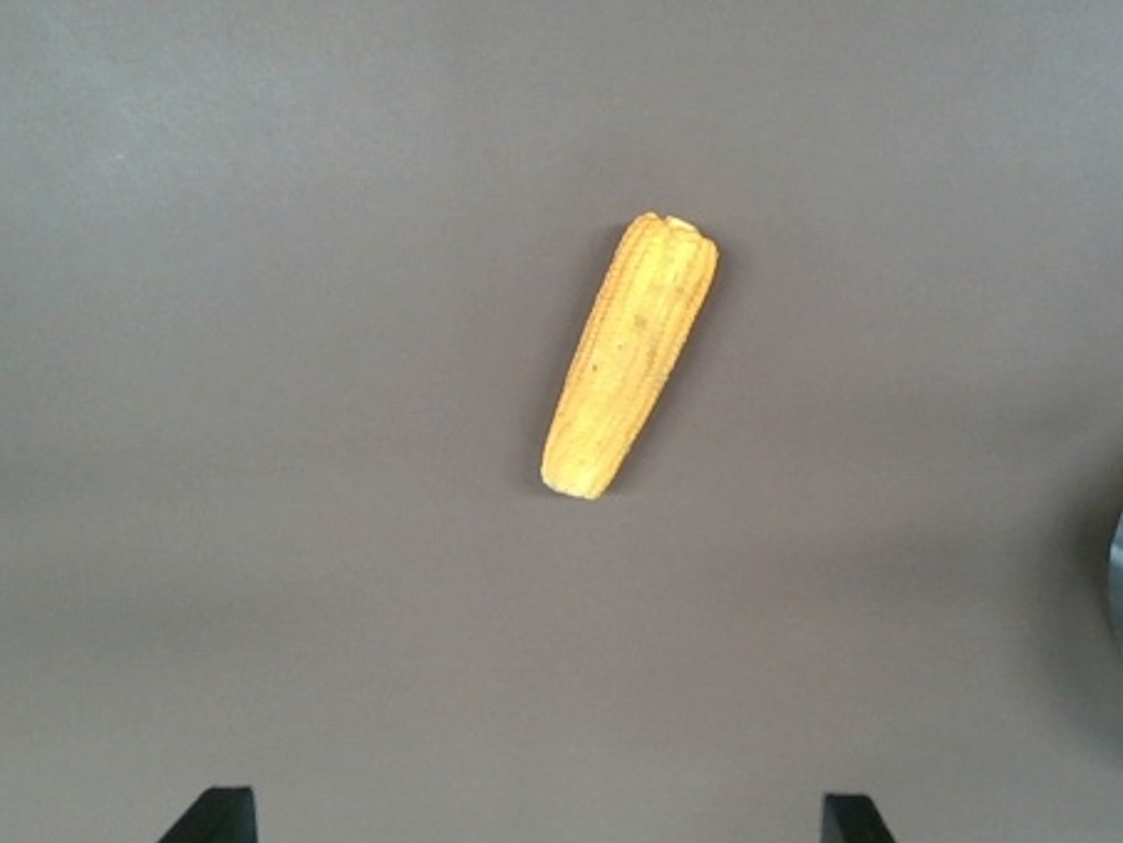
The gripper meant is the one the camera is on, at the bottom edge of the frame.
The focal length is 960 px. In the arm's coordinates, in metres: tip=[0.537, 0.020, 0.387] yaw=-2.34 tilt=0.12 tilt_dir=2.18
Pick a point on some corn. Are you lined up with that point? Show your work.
Corn: pixel (663, 266)
Where the gripper would land: (598, 427)
Gap right in the picture ≈ 0.033 m
Gap up in the picture ≈ 0.082 m
Picture right, in the arm's axes = (cos(yaw), sin(yaw)) = (cos(-2.34), sin(-2.34)) = (-0.696, -0.718)
Picture up, in the arm's axes = (-sin(yaw), cos(yaw)) = (0.718, -0.696)
Move = gap right × picture right + gap up × picture up = 0.033 × (-0.696, -0.718) + 0.082 × (0.718, -0.696) = (0.036, -0.081) m
Target = tip + move = (0.537, 0.020) + (0.036, -0.081) = (0.573, -0.061) m
Distance to move = √(0.036² + (-0.081)²) = 0.089 m
Lined up (within 0.02 m)? 0.089 ≥ 0.02, so no
